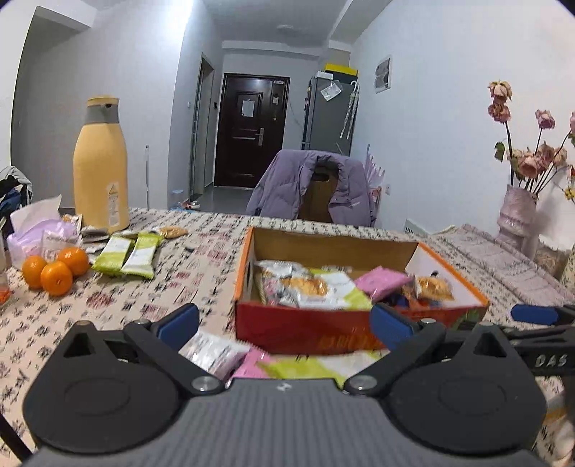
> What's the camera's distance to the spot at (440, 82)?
~119 cm
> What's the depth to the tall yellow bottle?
~45 cm
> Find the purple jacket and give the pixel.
(286, 183)
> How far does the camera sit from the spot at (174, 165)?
~272 cm
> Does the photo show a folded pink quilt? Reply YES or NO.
NO
